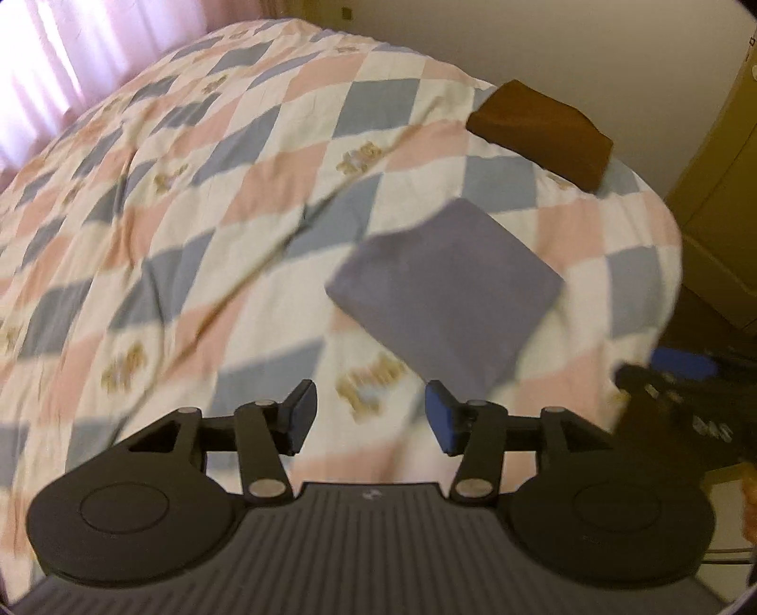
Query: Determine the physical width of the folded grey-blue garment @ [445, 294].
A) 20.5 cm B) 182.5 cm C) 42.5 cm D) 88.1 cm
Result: A
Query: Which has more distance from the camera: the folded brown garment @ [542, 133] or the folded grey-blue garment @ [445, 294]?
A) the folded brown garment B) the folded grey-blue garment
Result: A
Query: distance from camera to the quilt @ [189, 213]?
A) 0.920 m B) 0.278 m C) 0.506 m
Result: C
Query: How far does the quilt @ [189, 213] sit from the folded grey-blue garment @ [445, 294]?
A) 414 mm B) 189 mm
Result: A
